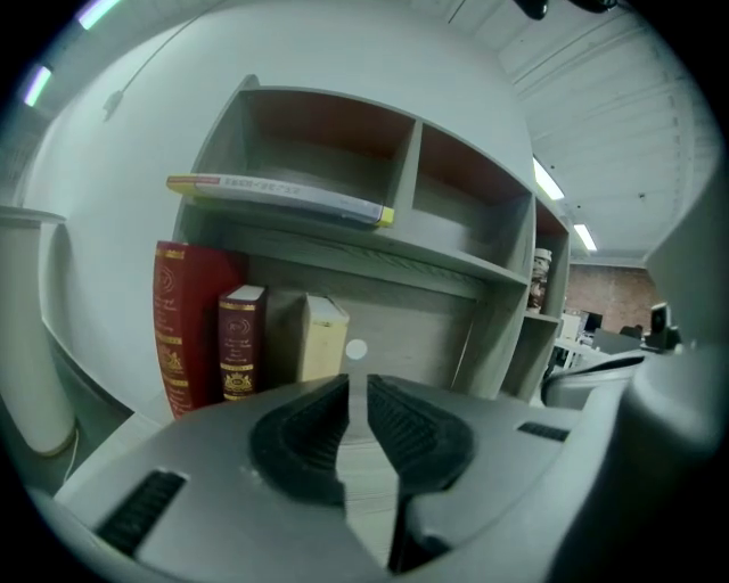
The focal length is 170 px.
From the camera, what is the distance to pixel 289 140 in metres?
0.269

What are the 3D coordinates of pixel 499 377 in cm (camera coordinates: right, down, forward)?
(29.5, 18.8, 29.5)

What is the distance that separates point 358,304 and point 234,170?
0.355 meters

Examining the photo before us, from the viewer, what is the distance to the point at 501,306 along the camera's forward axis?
33.2 cm

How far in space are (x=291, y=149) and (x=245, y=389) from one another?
0.427m

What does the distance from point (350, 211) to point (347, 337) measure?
0.882 ft

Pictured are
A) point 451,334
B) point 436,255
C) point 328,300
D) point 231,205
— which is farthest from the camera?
point 451,334

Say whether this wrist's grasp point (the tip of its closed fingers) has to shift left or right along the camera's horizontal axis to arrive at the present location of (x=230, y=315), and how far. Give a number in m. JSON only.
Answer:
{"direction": "left", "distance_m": 0.156}

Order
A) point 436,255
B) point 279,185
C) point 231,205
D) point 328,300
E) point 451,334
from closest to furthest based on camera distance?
point 279,185
point 231,205
point 436,255
point 328,300
point 451,334

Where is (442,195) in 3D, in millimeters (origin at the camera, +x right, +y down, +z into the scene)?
(185, -228, 355)

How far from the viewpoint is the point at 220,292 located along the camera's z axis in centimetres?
20.7

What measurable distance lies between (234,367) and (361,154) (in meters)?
0.428

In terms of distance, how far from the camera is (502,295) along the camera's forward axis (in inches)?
13.15

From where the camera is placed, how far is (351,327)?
35.8 cm

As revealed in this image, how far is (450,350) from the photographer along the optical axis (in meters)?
0.415

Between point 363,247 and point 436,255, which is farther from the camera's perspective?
point 363,247

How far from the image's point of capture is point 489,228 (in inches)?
15.25

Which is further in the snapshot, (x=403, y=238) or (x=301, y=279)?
(x=301, y=279)

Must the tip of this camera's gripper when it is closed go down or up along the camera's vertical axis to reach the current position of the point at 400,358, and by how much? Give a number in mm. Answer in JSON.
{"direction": "down", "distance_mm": 105}

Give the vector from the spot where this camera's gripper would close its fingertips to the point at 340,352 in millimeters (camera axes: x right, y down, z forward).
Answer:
(-37, 21, 92)

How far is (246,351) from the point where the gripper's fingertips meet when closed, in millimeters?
163

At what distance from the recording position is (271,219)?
0.214 meters

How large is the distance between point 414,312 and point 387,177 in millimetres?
302

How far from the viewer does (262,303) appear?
24.5 cm

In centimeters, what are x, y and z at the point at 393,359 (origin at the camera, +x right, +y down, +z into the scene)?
(6.9, 16.0, 38.6)

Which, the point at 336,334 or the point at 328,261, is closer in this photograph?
the point at 336,334

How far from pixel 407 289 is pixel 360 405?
28.1 centimetres
